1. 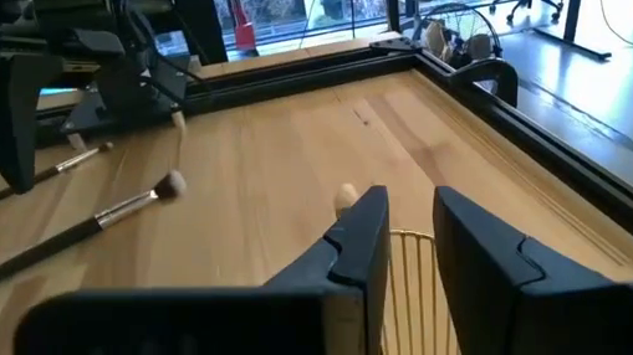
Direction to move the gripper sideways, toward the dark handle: left.
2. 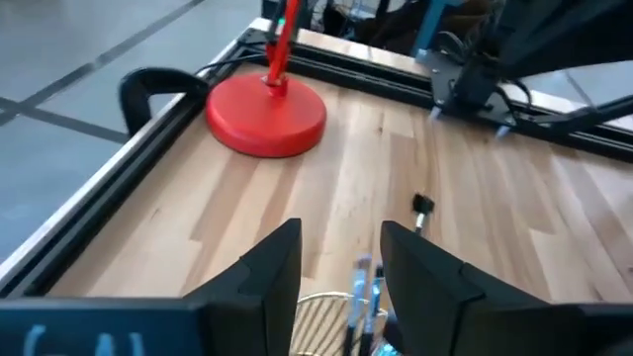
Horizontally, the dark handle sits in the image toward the left.
